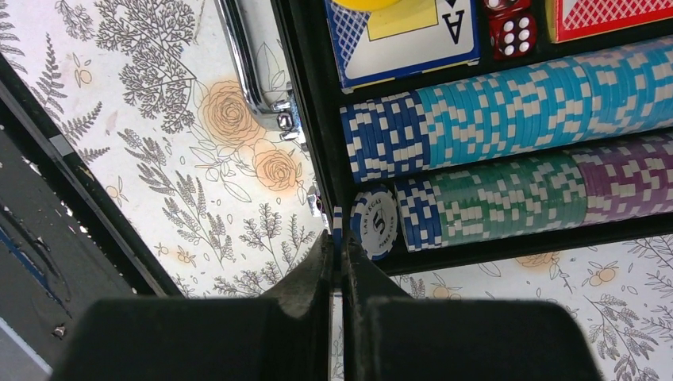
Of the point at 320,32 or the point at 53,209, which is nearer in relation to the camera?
the point at 320,32

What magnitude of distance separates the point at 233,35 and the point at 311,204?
10.4 centimetres

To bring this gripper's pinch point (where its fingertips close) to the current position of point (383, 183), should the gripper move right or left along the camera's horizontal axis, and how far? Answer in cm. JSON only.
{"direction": "right", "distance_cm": 2.5}

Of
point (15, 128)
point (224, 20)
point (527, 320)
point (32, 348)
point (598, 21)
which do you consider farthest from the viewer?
point (32, 348)

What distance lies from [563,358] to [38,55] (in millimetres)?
276

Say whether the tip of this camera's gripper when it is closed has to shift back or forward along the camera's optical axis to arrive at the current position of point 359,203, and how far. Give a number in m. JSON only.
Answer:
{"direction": "forward", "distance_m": 0.026}

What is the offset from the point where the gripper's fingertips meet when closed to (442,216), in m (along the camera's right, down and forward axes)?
(0.050, -0.008, 0.016)

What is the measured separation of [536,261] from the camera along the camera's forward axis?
8.77 inches

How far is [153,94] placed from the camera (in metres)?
0.202

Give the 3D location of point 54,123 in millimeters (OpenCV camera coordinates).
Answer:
(-181, -45, 215)

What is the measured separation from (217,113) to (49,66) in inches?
4.05

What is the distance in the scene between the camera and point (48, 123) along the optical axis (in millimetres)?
216

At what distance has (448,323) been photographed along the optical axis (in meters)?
0.032

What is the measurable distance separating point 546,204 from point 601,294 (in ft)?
0.403

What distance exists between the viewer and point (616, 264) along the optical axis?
21.9 cm

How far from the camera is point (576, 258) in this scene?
0.721 feet

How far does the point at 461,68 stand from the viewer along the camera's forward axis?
16.0cm

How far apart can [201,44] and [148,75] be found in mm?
38

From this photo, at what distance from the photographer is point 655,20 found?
145 mm

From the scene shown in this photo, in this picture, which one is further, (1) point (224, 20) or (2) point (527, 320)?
(1) point (224, 20)

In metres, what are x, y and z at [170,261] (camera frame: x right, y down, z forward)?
(-0.122, 0.048, 0.245)

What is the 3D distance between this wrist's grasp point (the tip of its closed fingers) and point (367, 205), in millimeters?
35

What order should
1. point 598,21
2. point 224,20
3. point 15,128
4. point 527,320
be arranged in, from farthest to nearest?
point 15,128
point 224,20
point 598,21
point 527,320

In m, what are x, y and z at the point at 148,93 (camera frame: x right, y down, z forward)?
(-0.114, -0.060, 0.202)

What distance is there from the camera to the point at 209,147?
0.212 m

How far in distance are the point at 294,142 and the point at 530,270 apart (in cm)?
17.5

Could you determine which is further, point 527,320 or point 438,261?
point 438,261
